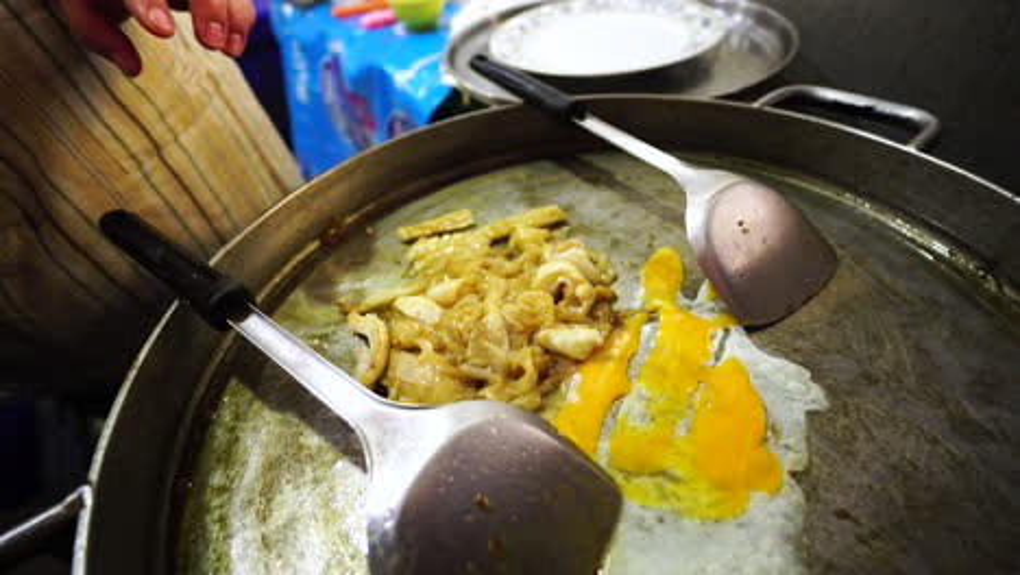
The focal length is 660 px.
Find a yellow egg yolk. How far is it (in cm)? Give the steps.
Pixel: (674, 410)
Endpoints: (641, 273), (722, 517)
Size in pixels = √((722 − 641)² + (517 − 273)²) = 257 px
True size ≈ 14.7 cm
Distance from the camera = focal length × true size ÷ size in pixels = 660 × 14.7 ÷ 257 = 37.8 cm
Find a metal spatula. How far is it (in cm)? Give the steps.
Pixel: (715, 216)
Endpoints: (480, 55), (816, 290)
Size in pixels = √((816 − 480)² + (290 − 55)²) = 410 px
True size ≈ 26.6 cm
Distance from the camera = focal length × true size ÷ size in pixels = 660 × 26.6 ÷ 410 = 42.8 cm
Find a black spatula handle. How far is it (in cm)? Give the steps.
Pixel: (179, 268)
Endpoints: (103, 214), (247, 314)
Size in pixels = √((247 − 103)² + (314 − 214)²) = 175 px
True size ≈ 10.1 cm
Distance from the camera = focal length × true size ÷ size in pixels = 660 × 10.1 ÷ 175 = 38.1 cm
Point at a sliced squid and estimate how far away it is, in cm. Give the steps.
Pixel: (371, 349)
Endpoints: (367, 314), (373, 384)
Size in pixels = √((373 − 367)² + (384 − 314)²) = 70 px
True size ≈ 4.4 cm
Distance from the camera = focal length × true size ÷ size in pixels = 660 × 4.4 ÷ 70 = 41.5 cm
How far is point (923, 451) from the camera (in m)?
0.349
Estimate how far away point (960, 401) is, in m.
0.364
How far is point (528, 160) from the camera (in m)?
0.580
